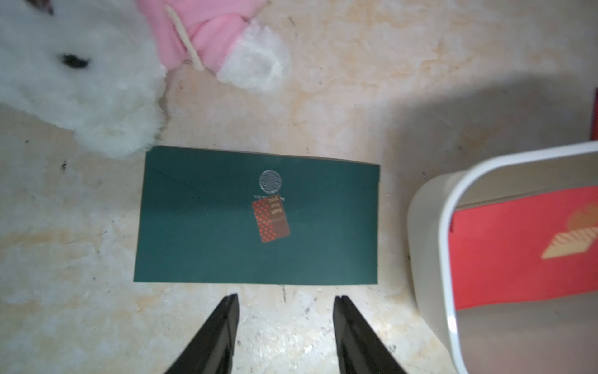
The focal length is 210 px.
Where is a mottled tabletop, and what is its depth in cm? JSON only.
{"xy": [97, 324], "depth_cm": 17.2}
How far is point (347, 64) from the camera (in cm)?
21.9
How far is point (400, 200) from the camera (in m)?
0.214
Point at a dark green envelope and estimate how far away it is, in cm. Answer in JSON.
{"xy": [210, 233], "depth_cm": 18.8}
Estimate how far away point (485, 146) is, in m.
0.234
